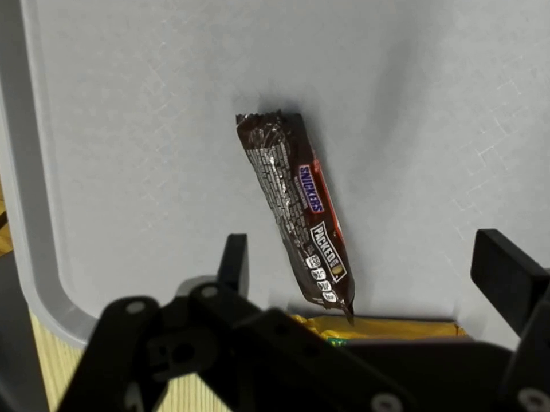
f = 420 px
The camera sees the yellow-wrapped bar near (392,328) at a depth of 11 in.
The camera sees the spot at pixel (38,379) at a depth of 31 in.
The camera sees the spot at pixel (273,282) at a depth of 11 in.
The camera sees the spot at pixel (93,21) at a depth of 9 in.
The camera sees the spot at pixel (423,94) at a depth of 9 in.
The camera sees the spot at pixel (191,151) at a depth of 10 in.
